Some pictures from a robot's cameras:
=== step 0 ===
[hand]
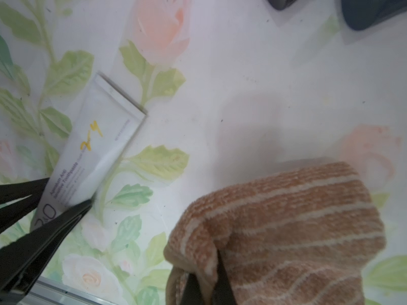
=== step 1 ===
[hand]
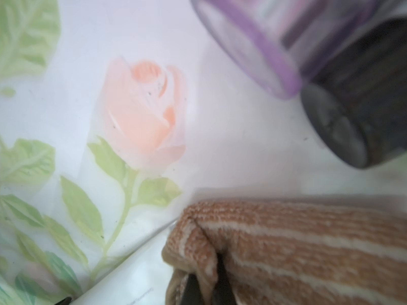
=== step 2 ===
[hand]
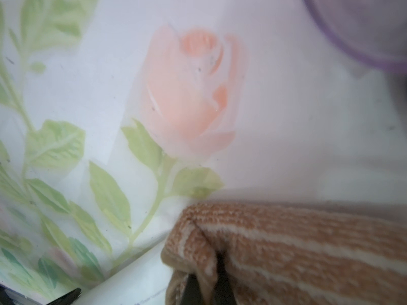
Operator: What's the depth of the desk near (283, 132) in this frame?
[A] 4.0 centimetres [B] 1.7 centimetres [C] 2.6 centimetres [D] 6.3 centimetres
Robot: [D] 6.3 centimetres
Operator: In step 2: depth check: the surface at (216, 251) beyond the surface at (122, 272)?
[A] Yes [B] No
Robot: [B] No
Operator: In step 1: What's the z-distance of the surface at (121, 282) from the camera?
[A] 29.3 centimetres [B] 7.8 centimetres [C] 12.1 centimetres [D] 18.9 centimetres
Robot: [C] 12.1 centimetres
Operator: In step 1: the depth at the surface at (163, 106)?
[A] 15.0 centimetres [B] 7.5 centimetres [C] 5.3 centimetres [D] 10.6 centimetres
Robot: [B] 7.5 centimetres
